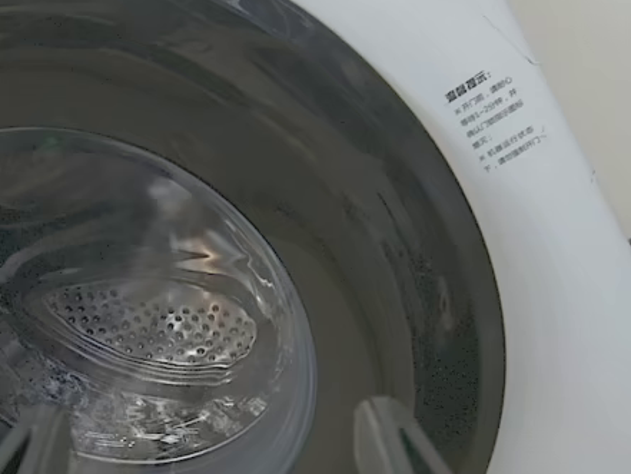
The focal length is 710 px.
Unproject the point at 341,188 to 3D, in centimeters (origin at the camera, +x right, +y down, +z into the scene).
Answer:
(1.1, -2.1, 32.8)

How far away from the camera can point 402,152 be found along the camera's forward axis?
1.082 ft

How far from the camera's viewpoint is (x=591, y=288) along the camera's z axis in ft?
1.30

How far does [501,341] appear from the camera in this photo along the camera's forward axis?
1.238ft

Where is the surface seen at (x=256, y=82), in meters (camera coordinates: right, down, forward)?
(-0.026, -0.066, 0.310)

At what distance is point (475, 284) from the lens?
35.9cm

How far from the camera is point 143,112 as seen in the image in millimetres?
321

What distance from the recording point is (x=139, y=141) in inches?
12.99

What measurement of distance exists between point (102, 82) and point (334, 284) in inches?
5.76

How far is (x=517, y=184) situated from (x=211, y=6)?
0.17m

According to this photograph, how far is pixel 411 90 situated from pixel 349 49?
0.131 ft

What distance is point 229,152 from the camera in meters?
0.33

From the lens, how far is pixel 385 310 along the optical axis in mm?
354

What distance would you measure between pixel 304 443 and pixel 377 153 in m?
0.17

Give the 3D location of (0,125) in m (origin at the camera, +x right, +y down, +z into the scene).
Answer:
(-0.155, -0.056, 0.333)

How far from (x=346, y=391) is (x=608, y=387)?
0.508 feet

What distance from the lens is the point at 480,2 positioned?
0.33 meters
